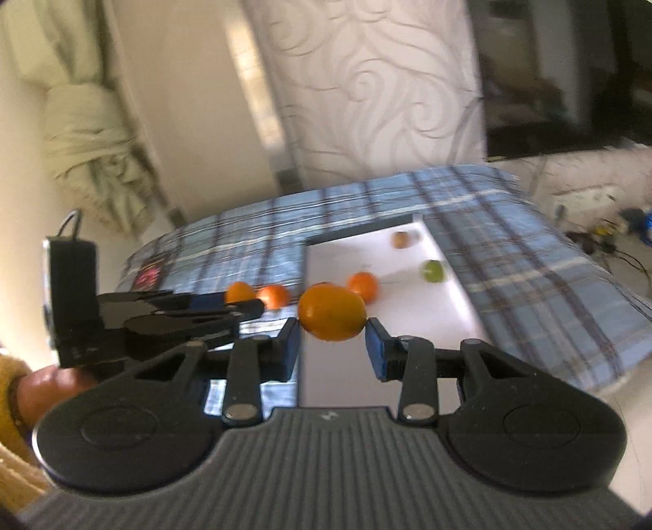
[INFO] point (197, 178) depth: 70.3 cm
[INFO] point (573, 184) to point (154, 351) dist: 109.1 cm
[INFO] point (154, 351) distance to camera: 15.1 cm
